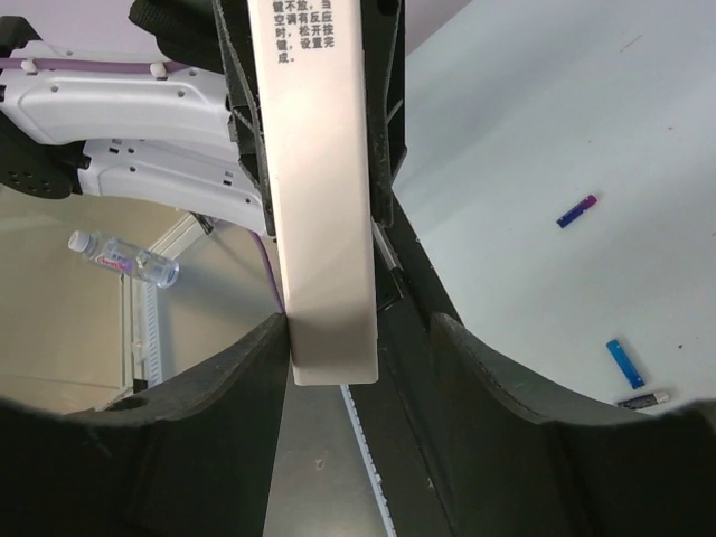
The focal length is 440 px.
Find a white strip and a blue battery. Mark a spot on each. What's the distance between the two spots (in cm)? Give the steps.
White strip: pixel (311, 92), depth ≈ 11.6 cm
Blue battery: pixel (622, 360), depth ≈ 37.6 cm
Offset across the image ≈ 27.0 cm
Depth offset = 37.6 − 11.6 = 26.0 cm
Straight-line distance = √(offset across the image² + depth offset²) = √(27.0² + 26.0²) = 37.5 cm
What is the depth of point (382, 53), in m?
0.150
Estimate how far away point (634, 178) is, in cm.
42.8
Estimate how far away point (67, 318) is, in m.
1.027
